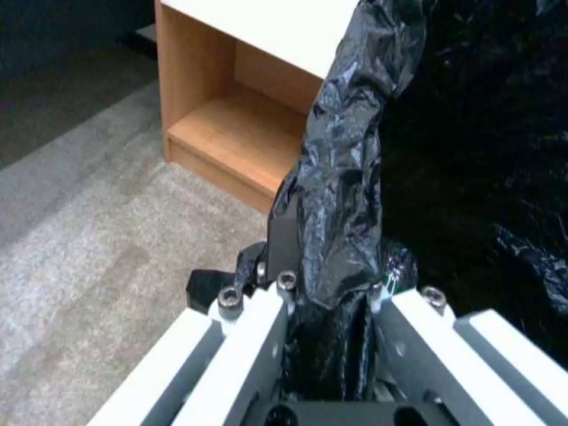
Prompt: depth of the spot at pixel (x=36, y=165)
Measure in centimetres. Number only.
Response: 60.3

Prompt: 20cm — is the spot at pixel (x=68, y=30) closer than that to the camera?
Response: nope

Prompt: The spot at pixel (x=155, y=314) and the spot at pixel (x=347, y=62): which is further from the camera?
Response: spot at pixel (x=155, y=314)

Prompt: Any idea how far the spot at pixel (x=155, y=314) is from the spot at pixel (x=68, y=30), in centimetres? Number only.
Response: 41.1

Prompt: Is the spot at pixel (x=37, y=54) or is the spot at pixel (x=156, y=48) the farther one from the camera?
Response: spot at pixel (x=156, y=48)

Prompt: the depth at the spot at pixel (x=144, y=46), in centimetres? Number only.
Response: 97.3

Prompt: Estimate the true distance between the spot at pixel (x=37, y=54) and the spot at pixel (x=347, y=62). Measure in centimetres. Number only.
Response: 58.5

